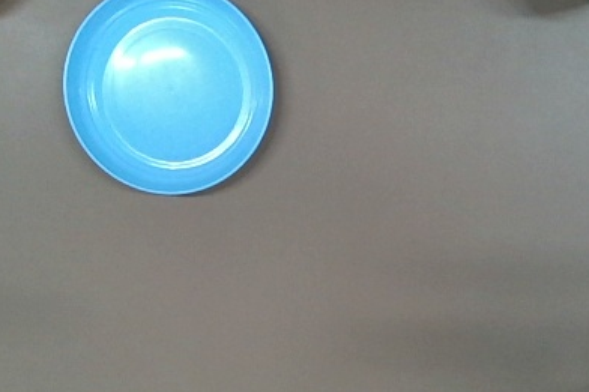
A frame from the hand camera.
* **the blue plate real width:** 0.20 meters
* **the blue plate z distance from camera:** 0.56 meters
